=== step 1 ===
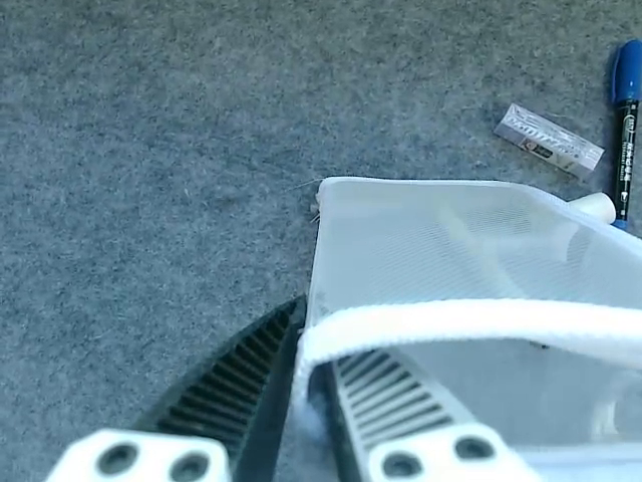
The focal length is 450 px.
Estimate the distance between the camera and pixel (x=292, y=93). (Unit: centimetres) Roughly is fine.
Approx. 31cm
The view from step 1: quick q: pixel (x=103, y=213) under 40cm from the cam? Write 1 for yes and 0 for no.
1
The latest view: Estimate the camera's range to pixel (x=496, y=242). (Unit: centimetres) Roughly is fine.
Approx. 25cm
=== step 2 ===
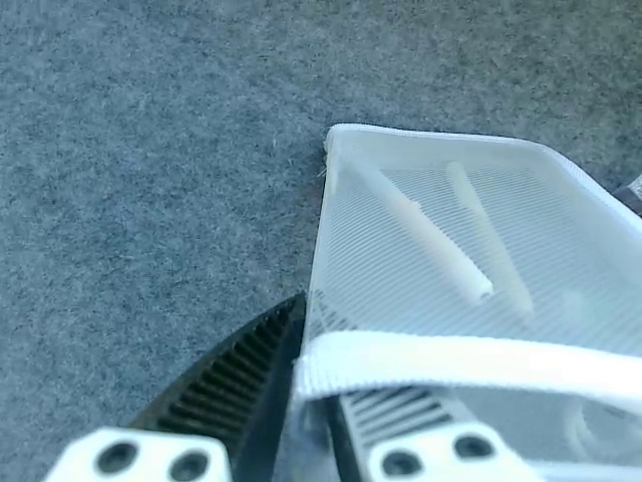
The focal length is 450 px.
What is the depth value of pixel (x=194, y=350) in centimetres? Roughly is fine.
Approx. 25cm
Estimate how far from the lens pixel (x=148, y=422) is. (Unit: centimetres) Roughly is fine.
Approx. 8cm
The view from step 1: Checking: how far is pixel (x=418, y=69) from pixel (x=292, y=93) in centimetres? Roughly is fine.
Approx. 9cm
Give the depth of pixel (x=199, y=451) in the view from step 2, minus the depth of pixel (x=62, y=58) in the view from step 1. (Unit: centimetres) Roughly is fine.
-26cm
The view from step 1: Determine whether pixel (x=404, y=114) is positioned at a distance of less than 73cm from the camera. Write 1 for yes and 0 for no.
1
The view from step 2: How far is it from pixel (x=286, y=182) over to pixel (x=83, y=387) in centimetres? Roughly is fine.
Approx. 16cm
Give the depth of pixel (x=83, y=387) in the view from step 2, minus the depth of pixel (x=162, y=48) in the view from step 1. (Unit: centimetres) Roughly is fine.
-8cm
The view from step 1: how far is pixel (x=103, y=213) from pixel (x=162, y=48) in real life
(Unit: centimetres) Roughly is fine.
Approx. 12cm
